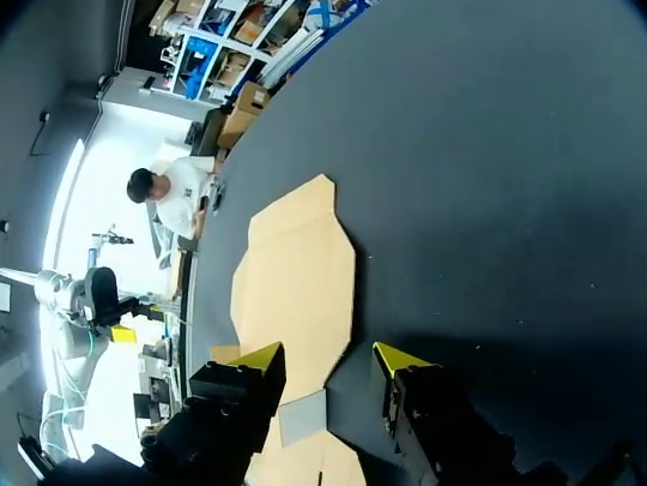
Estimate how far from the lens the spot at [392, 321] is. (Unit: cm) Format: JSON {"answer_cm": 14.2}
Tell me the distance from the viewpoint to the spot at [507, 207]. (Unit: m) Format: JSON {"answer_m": 0.098}
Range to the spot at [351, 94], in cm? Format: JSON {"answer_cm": 22.7}
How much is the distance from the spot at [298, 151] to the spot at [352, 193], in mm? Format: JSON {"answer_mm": 132}
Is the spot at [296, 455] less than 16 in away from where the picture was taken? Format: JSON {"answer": true}
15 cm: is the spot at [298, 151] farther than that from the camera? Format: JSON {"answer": true}
